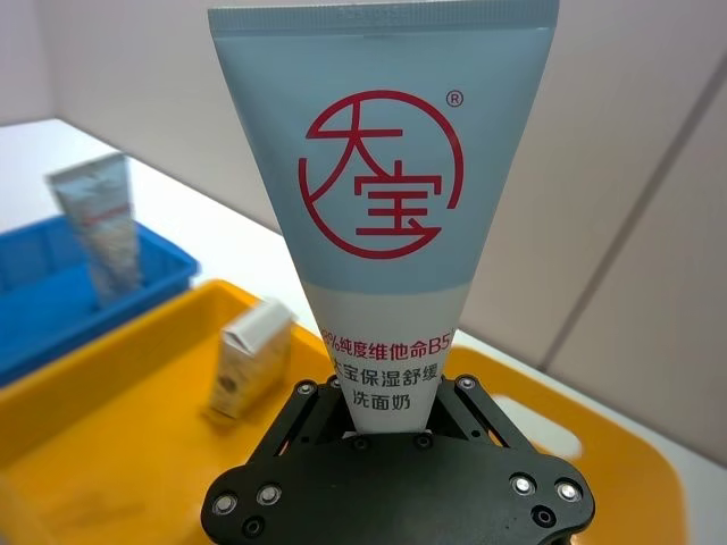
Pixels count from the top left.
Say the depth of the surface at x=560, y=60. Measure in millimetres. Digits only.
390

If I'm looking through this camera, how far away is the surface at x=186, y=395 in millimetres? Digits only.
420

The surface at x=105, y=378 farther than the surface at x=492, y=51 by in millimetres? Digits only.
303

Measure the straight-line distance from the surface at x=554, y=53 to the surface at x=492, y=51. Measure in millimetres. Digits only.
375

Answer this for the image: the surface at x=336, y=119 closer to the camera than the surface at x=554, y=53? Return a boolean.
True

